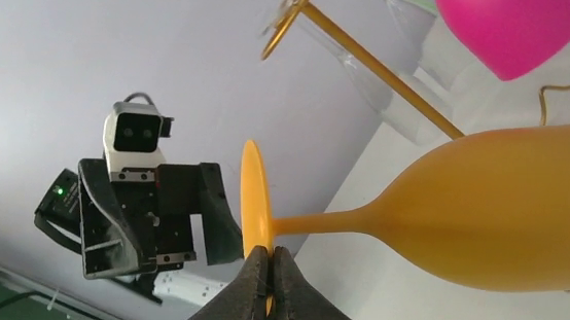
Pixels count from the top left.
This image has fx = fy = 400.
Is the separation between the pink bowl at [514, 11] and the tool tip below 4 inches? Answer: Nope
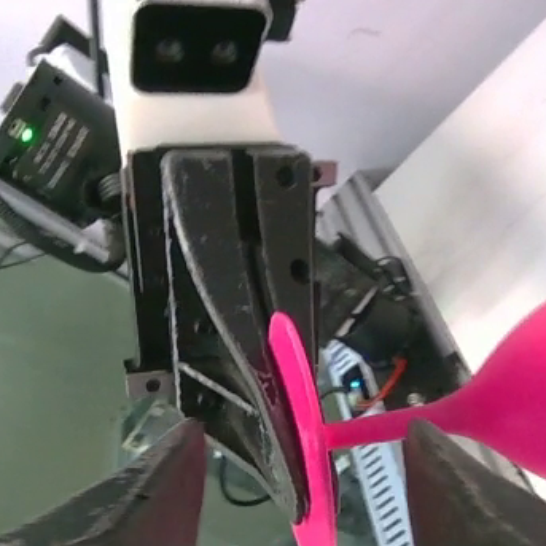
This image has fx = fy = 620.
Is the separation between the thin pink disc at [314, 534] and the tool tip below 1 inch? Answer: Nope
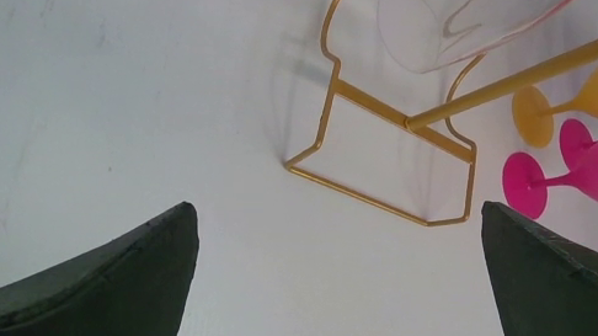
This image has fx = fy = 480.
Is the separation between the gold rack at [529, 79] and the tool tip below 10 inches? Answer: Yep
